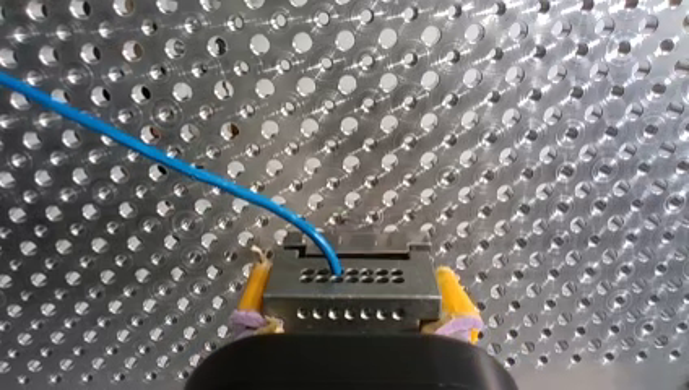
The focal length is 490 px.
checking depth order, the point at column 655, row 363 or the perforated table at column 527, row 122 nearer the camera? The perforated table at column 527, row 122.
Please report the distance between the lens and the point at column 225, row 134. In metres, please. ~0.257 m.
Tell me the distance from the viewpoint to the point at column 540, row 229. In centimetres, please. ~27.8 cm.
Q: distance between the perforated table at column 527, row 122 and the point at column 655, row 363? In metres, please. ~0.186 m.
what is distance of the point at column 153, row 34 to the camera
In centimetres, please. ~23.9 cm.
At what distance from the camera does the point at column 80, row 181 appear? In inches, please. ~10.5 in.
